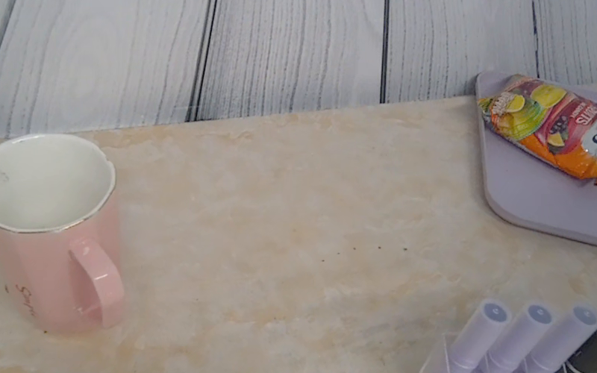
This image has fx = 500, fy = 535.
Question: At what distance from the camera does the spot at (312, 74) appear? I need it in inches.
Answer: 22.9

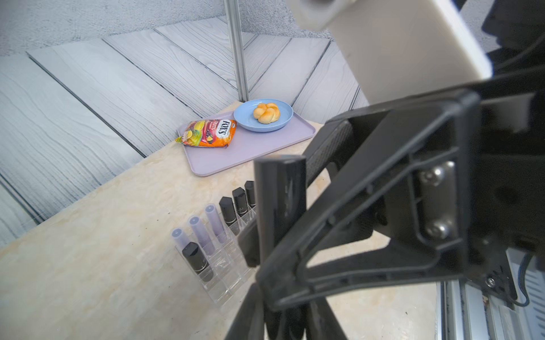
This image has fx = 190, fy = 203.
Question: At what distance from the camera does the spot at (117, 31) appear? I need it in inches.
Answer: 17.4

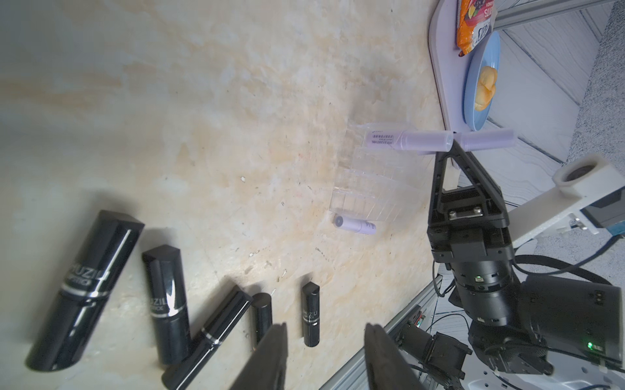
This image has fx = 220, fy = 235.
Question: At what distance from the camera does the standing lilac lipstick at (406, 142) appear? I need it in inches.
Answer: 7.9

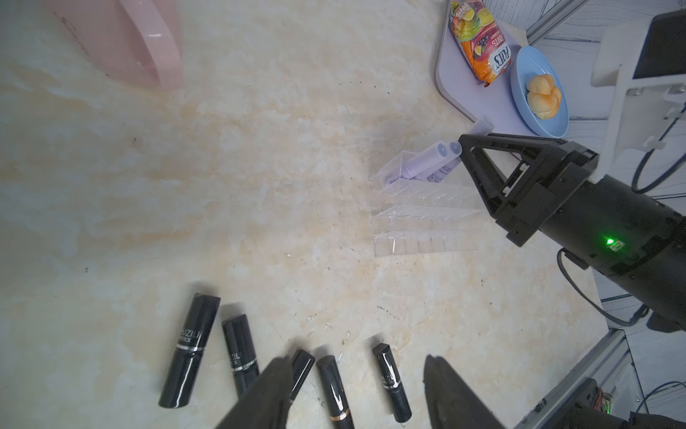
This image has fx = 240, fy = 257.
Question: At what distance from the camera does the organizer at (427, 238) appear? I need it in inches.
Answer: 13.1

